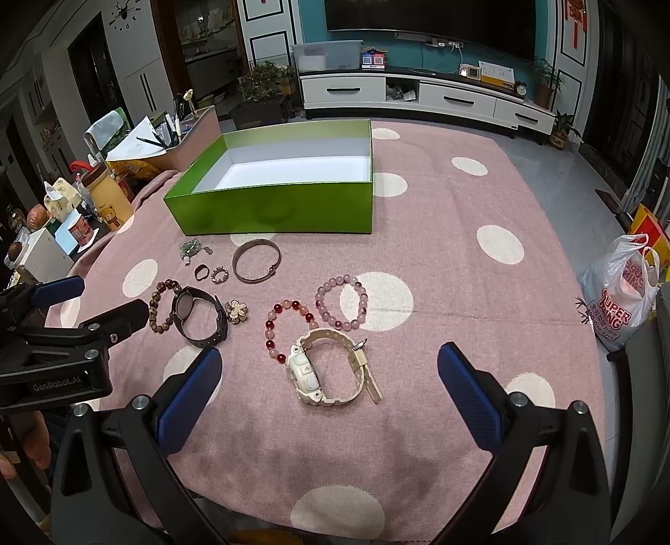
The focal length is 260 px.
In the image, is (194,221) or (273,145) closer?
(194,221)

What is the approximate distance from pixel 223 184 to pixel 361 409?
0.419m

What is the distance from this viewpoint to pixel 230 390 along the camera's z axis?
0.208 meters

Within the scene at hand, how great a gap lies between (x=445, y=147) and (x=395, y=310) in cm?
39.8

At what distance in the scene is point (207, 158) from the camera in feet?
1.250

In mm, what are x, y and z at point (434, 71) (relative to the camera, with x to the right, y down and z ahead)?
(808, -1578, 1442)

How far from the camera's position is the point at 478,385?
7.3cm

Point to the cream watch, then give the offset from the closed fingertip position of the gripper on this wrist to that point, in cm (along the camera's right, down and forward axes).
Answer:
(327, 369), offset (-0.5, 4.9, 8.8)

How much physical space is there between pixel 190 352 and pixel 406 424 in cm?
22.0

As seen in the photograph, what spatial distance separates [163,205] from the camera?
0.414 meters

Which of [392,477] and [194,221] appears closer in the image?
[392,477]

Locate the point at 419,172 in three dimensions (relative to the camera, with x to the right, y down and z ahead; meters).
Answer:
(0.148, -0.168, 0.394)

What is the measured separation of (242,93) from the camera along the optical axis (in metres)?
1.619

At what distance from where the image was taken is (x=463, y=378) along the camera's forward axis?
8.1cm

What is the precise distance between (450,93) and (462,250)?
1.790m

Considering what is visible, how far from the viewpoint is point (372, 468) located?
15.9cm

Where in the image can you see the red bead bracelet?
[289, 326]

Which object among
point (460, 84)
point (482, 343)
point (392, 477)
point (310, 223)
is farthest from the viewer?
point (460, 84)

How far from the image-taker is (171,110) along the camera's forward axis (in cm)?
195.8
